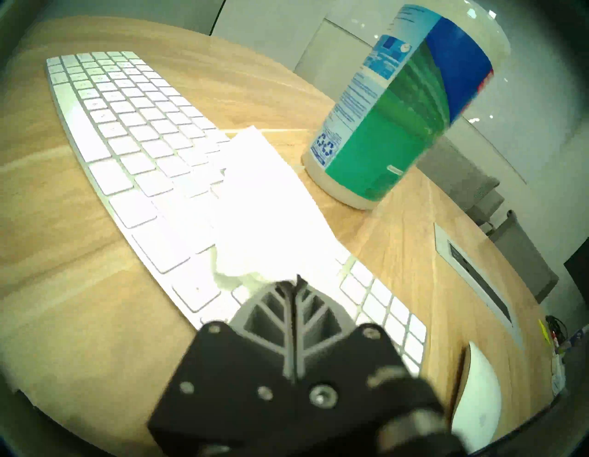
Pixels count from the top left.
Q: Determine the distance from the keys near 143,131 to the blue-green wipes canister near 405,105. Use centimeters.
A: 20.1
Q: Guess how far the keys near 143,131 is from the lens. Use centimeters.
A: 14.2
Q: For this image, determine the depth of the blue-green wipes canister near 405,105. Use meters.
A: 0.171
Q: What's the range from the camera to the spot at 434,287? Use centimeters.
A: 22.6
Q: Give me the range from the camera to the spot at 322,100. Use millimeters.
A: 659
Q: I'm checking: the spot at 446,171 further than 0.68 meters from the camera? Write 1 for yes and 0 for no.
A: 1
